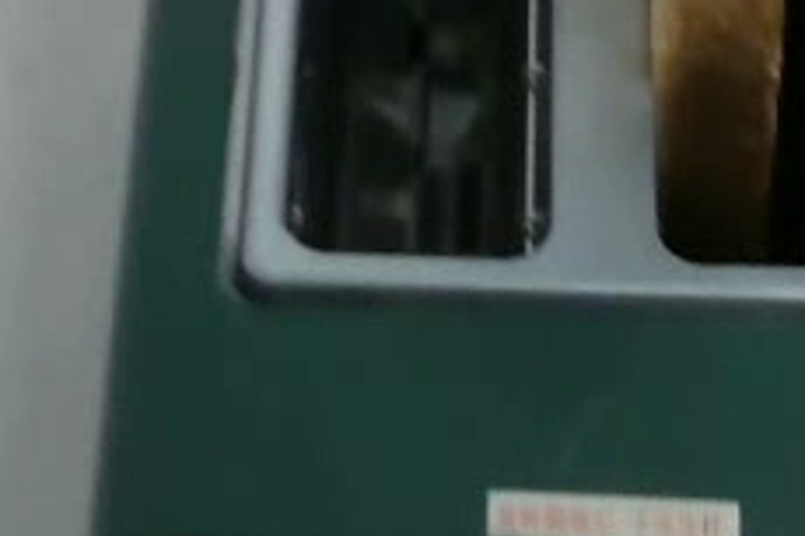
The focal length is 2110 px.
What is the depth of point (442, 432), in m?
0.26
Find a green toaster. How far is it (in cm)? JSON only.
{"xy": [442, 425], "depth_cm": 25.8}
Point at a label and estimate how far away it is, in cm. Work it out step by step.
Position in the image: (519, 516)
Edge pixels: (487, 516), (738, 528)
Apparent size = √((738 - 487)² + (528 - 516)²) = 251 px
True size ≈ 3.0 cm
Depth = focal length · true size / apparent size = 2110 · 3.0 / 251 = 25.2 cm
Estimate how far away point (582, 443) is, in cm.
25.6
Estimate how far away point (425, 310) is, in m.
0.26
